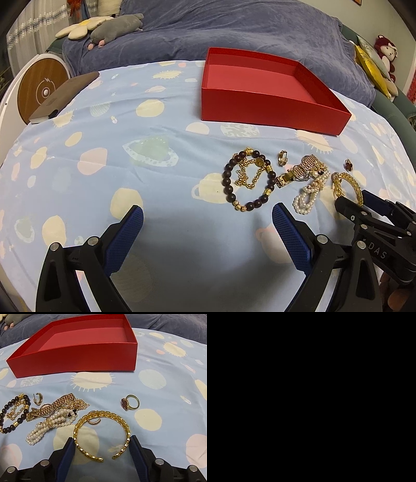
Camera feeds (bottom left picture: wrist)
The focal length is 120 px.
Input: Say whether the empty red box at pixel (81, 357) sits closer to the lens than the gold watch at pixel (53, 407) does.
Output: Nope.
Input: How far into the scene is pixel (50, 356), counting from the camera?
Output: Along the camera's viewing axis, pixel (50, 356) is 17 cm out.
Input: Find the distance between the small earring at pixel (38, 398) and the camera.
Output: Relative to the camera, the small earring at pixel (38, 398) sits at a depth of 17 cm.
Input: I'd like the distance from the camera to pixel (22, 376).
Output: In this image, the depth of pixel (22, 376) is roughly 21 cm.
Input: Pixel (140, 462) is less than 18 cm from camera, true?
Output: Yep.
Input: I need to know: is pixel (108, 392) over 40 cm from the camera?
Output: Nope.
